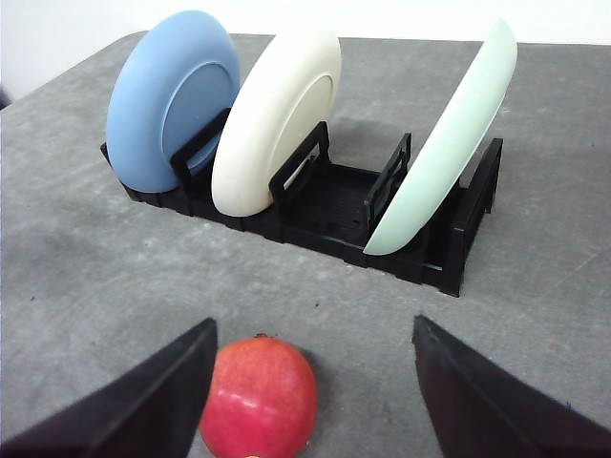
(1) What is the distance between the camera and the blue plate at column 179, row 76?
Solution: 39.4 cm
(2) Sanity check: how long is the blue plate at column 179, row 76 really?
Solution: 17.7 cm
